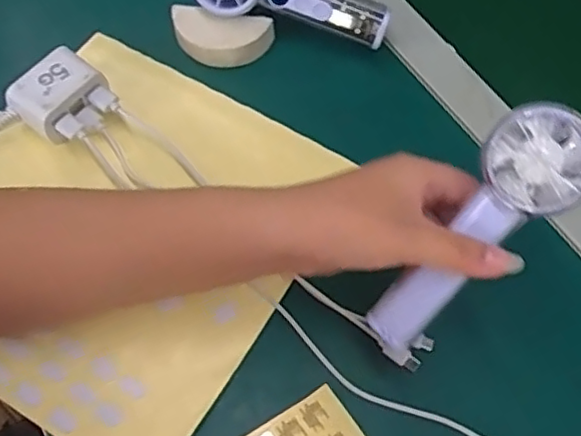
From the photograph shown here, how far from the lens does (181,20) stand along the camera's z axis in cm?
48.9

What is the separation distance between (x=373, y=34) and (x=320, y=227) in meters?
0.217

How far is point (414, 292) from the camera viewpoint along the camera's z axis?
34.3 cm

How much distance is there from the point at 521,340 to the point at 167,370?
0.224 metres

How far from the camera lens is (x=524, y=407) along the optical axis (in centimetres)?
38.3

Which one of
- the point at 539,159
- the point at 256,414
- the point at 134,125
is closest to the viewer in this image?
the point at 539,159

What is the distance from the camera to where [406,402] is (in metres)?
0.383

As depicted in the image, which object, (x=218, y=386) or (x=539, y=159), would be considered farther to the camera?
(x=218, y=386)

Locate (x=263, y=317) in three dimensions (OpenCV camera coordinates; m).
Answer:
(-0.017, 0.063, 0.401)

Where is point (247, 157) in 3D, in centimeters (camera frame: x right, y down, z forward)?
(-3.1, -4.4, 46.1)

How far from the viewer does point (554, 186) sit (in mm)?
316

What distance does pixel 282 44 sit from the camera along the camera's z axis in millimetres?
495

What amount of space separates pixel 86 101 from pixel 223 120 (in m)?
0.097

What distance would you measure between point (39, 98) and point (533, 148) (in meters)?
0.318

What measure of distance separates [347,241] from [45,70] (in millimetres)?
253

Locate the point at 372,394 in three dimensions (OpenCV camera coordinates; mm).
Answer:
(50, 108, 386)

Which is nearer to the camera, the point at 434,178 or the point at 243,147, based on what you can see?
the point at 434,178

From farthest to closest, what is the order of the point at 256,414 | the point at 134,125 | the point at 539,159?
the point at 134,125 > the point at 256,414 > the point at 539,159

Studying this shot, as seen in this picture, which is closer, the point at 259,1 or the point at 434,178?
the point at 434,178

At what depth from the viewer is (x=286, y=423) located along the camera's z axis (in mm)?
369

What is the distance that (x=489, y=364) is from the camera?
39.4 centimetres

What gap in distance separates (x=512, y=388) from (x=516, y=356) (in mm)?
21

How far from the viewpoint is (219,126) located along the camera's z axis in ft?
1.517
